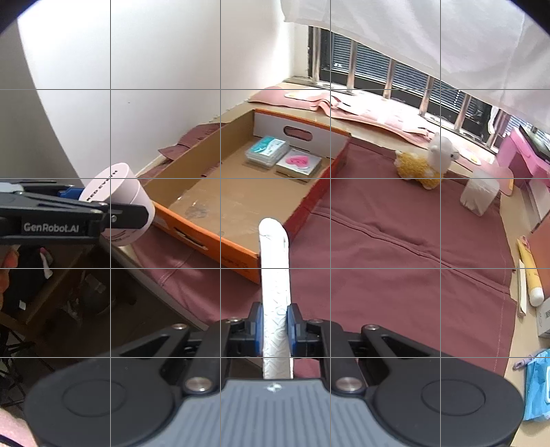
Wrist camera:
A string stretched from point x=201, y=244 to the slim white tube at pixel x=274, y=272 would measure twenty-one centimetres.
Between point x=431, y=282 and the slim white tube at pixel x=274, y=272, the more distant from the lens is point x=431, y=282.
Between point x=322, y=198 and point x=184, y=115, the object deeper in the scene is point x=184, y=115.
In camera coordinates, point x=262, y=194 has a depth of forty-four centimetres.
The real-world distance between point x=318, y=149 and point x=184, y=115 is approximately thirty-five centimetres.
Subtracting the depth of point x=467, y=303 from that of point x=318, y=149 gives nineteen centimetres.
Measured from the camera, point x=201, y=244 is thirty-four centimetres away.
